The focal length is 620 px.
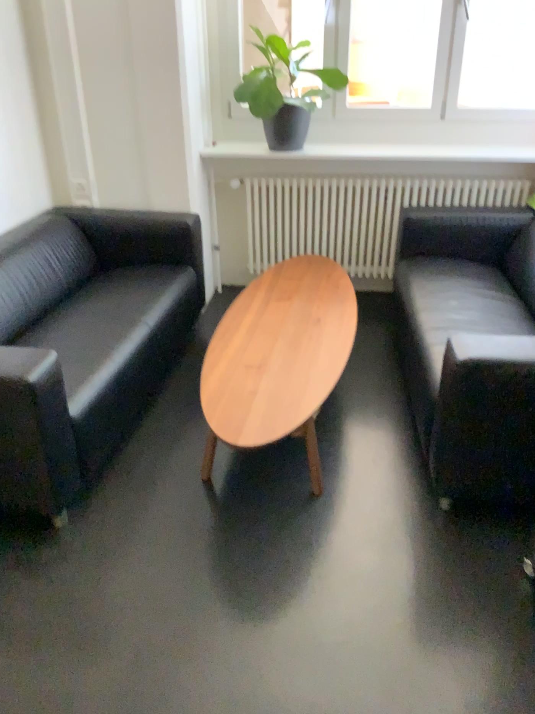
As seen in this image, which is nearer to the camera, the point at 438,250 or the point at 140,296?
the point at 140,296

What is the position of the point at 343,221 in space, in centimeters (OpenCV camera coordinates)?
(46, -82, 373)

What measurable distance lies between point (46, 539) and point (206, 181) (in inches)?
89.0

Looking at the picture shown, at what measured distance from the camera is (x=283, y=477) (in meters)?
2.36

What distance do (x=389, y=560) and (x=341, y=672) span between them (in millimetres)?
442

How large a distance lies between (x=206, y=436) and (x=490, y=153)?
232 cm

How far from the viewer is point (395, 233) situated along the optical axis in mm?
3499

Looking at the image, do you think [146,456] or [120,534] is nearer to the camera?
[120,534]

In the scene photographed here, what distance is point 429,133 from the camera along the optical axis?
3.56 m

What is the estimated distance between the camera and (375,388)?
9.67 ft

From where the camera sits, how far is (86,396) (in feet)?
7.00

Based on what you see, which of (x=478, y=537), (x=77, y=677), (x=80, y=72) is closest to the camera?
(x=77, y=677)

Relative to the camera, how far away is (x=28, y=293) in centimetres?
274

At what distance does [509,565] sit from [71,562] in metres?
1.42

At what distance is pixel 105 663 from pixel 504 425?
1353 millimetres

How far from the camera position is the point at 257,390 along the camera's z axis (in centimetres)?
212

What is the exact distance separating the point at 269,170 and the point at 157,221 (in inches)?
34.5

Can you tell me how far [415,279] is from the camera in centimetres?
296

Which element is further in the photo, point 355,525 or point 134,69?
point 134,69

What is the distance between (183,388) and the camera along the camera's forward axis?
309 cm

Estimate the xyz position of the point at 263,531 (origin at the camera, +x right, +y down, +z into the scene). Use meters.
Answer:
(-0.01, 0.60, 2.12)

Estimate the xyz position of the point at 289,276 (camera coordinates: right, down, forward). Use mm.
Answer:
(109, -399, 3045)

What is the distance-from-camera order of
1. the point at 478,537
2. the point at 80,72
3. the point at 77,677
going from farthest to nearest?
the point at 80,72, the point at 478,537, the point at 77,677
